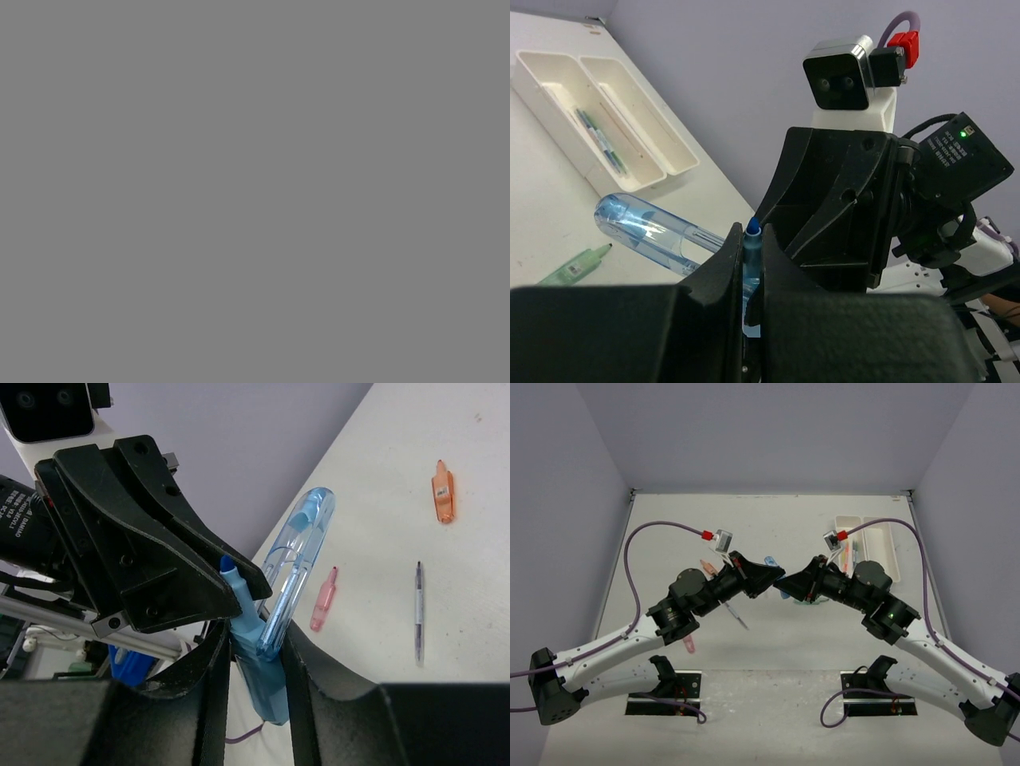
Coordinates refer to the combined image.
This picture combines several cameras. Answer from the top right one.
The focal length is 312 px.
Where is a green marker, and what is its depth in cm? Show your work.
Pixel: (577, 267)
Endpoints: (571, 259), (583, 277)
Size in the image = sqrt((583 - 571)^2 + (277 - 259)^2) = 22 px
True size: about 2.7 cm
Depth = focal length * true size / size in the image = 312 * 2.7 / 22 = 38.3 cm
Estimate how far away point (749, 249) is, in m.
0.128
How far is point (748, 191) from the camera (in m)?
0.805
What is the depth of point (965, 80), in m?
0.562
